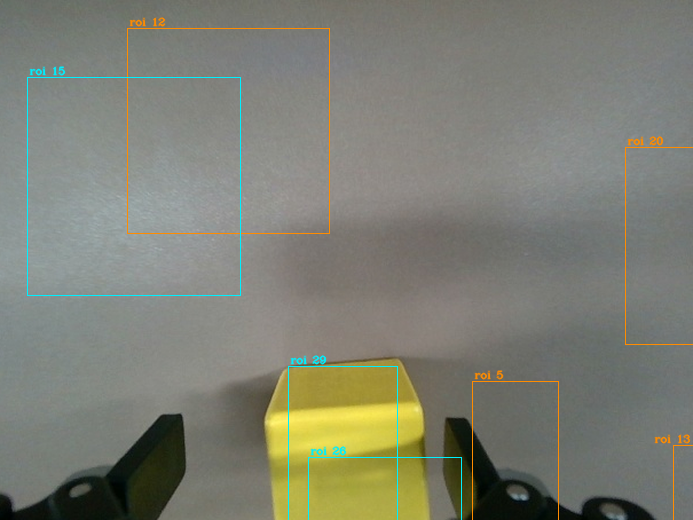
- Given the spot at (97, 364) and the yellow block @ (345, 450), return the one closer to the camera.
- the yellow block @ (345, 450)
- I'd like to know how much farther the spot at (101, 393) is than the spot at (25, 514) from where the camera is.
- approx. 3.0 inches
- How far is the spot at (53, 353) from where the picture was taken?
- approx. 7.0 inches
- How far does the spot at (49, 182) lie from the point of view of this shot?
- approx. 6.8 inches
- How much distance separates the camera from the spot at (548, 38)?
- approx. 6.8 inches
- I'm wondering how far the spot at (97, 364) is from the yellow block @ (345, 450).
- approx. 4.4 inches
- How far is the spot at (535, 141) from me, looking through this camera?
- approx. 6.9 inches
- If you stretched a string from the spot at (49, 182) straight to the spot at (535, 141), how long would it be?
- approx. 7.6 inches
